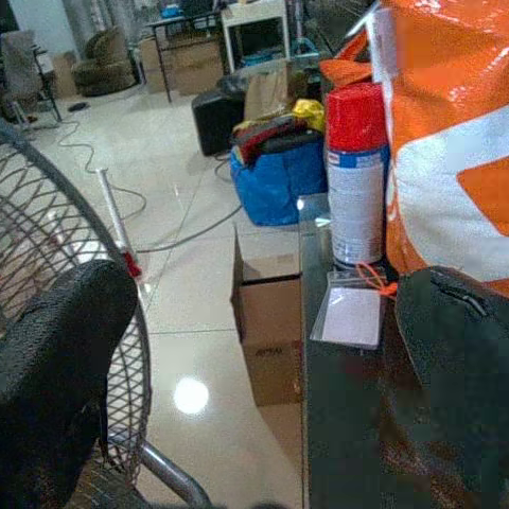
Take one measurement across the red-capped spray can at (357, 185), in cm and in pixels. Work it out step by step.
Real size ≈ 19.7 cm
Endpoints: (356, 84), (359, 261)
Size in the image = √((359 - 356)² + (261 - 84)²) = 177 px
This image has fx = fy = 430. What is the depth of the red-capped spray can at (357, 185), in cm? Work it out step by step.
Distance = focal length · real size / size in the image = 430 · 19.7 / 177 = 47.9 cm
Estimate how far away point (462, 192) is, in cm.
31.2
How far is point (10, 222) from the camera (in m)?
0.274
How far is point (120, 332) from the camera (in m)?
0.095
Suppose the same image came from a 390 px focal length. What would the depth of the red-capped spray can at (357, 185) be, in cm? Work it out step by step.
Distance = focal length · real size / size in the image = 390 · 19.7 / 177 = 43.4 cm
